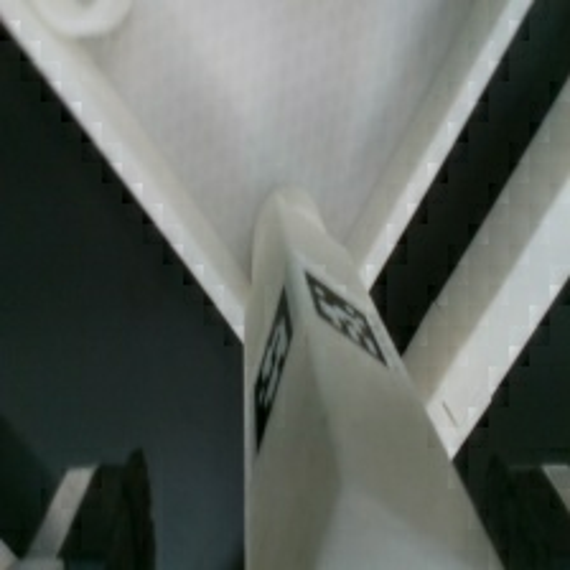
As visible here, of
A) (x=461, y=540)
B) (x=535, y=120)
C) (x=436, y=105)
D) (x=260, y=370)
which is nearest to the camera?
(x=461, y=540)

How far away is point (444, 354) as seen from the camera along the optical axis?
183 millimetres

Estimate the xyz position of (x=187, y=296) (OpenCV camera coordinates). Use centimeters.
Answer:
(-4.8, 0.4, 18.9)

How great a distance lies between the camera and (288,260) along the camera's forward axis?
0.112 meters

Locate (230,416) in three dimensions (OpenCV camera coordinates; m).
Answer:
(-0.030, 0.038, 0.202)

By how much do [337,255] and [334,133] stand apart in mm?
49

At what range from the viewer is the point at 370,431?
0.068 meters

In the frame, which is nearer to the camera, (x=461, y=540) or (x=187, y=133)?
(x=461, y=540)

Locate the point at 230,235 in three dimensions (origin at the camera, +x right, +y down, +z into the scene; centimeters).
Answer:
(-2.7, -1.2, 18.2)

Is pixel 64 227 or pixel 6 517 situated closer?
pixel 64 227

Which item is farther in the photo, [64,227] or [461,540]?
[64,227]

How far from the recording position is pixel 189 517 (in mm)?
212

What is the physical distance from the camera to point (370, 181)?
0.183 m

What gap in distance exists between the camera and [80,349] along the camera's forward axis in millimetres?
189

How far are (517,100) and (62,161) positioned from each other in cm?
20.3

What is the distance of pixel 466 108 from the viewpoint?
0.503ft

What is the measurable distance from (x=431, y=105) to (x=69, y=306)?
0.168 metres

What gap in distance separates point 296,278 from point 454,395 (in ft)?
0.356

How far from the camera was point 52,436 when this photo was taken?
0.196 metres

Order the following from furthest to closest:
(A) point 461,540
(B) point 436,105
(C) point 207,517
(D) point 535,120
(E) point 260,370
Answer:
(C) point 207,517, (D) point 535,120, (B) point 436,105, (E) point 260,370, (A) point 461,540

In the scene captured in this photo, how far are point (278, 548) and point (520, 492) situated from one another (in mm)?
46

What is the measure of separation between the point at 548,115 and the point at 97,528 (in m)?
0.204

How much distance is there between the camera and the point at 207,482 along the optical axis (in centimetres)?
20.9
